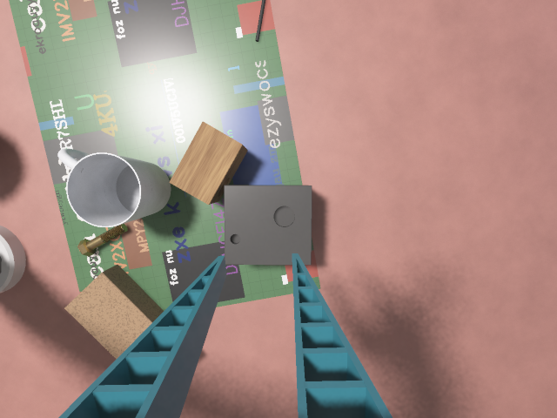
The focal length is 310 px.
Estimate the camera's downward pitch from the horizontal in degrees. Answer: 85 deg
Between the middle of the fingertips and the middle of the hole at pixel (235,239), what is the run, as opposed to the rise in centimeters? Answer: 3.7 centimeters
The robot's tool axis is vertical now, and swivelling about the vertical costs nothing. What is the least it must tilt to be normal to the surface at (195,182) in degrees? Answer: 0 deg
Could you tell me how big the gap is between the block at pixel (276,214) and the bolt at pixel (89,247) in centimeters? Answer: 12.8 centimeters
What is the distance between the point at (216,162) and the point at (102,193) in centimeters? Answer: 13.8 centimeters
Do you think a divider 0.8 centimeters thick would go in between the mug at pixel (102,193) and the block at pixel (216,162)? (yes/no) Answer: yes
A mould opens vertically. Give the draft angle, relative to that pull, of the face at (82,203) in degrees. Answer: 1 deg
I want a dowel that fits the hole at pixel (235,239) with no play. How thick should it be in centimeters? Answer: 1.1 centimeters
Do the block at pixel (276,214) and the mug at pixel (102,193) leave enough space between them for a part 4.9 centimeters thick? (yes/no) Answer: yes
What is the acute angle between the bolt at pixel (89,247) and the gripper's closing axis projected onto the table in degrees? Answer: 26 deg
